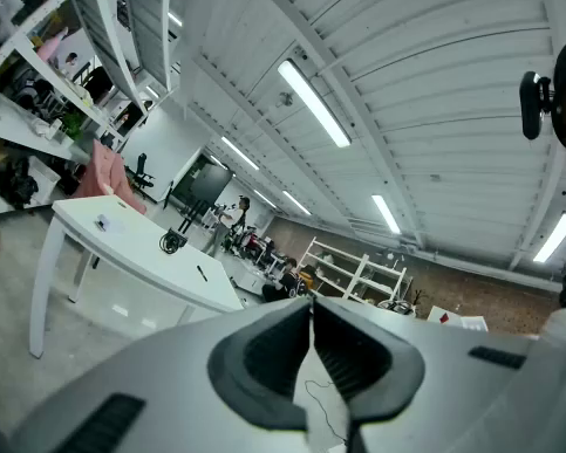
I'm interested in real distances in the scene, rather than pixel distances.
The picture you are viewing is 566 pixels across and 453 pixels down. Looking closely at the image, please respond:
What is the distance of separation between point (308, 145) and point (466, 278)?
4.054 meters

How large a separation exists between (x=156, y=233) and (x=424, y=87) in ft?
7.679

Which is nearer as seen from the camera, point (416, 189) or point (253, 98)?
point (416, 189)

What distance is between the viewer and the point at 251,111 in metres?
2.847

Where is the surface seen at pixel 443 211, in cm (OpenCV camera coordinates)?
(260.9, -21.3, 215.3)

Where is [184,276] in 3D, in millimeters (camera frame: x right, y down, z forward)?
(-400, 205, 672)

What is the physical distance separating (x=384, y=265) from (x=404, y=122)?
10.035 ft

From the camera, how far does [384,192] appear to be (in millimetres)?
2804

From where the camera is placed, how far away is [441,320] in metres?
2.058

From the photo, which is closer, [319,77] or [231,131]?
[319,77]

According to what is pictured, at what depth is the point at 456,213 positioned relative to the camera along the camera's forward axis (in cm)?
197.3

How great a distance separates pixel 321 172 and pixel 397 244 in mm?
2431

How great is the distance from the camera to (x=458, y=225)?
83.31 inches

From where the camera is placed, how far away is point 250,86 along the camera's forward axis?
7.831 feet

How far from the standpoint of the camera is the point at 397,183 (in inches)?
83.95

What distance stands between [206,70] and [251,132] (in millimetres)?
1636

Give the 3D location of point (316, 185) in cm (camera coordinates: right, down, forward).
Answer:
(75.9, -93.3, 383.7)

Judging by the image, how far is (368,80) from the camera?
129.5 centimetres

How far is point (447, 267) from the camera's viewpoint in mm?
2669

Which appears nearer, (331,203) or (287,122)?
(287,122)

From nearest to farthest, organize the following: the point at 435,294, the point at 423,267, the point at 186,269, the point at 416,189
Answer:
the point at 186,269 < the point at 416,189 < the point at 435,294 < the point at 423,267

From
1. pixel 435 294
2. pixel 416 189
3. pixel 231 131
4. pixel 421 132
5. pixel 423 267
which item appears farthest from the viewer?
pixel 231 131

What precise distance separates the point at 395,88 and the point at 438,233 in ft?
9.734
